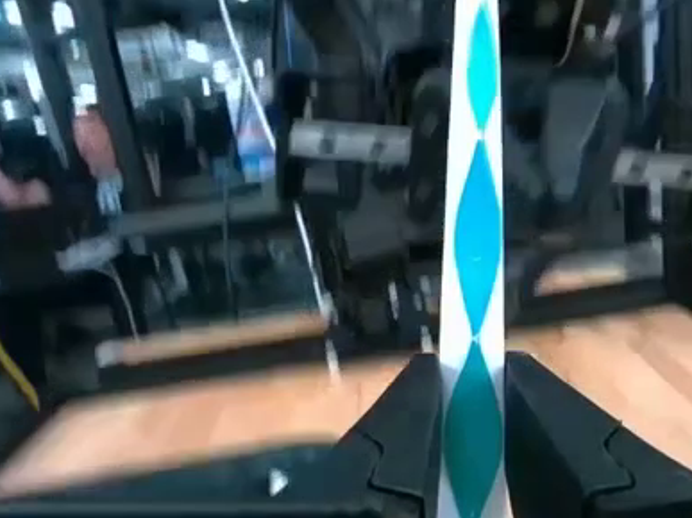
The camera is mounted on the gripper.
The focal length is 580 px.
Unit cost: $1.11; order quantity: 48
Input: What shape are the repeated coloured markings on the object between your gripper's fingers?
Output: Elongated, pointed diamonds
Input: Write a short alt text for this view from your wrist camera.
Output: A dark gripper holds a patterned white strip upright in front of a blurred, equipment-filled room.
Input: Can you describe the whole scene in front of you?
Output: Two dark gripper fingers hold an upright white object with a blue and teal pattern above a light wood-look surface. Behind it is a blurry, cluttered background of dark equipment and frames, with bright lights at the upper left.
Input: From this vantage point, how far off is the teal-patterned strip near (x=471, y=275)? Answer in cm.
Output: About 10.0 centimetres
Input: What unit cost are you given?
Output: The unit cost is $1.11.
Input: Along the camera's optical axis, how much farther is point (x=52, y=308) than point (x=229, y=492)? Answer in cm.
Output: About 164.2 centimetres
